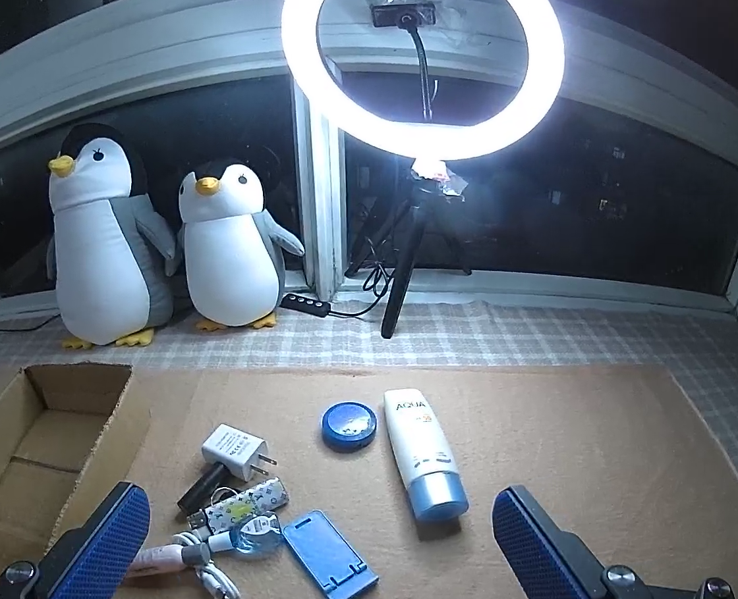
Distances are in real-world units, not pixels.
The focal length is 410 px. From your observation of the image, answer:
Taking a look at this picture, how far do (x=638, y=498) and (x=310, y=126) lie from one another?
52.8cm

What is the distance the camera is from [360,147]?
50.6 centimetres

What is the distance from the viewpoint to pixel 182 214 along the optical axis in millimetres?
446

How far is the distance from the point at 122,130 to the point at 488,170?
0.52 m

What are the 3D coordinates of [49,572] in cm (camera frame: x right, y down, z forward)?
(-6.5, 5.3, 4.9)

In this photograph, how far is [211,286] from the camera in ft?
1.50

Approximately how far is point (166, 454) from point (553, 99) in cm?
48.4

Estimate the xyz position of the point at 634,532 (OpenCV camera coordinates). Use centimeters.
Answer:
(23.9, 18.4, 25.4)

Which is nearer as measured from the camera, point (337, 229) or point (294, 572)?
point (294, 572)

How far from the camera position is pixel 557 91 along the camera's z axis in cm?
31.0

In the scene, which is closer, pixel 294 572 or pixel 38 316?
pixel 294 572

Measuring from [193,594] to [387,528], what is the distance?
0.504 feet

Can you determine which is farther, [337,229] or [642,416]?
[337,229]

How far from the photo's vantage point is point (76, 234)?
40.1cm

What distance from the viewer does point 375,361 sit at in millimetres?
451

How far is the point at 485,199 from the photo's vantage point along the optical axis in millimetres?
570

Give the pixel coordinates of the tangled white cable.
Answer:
(211, 583)

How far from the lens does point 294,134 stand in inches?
19.19
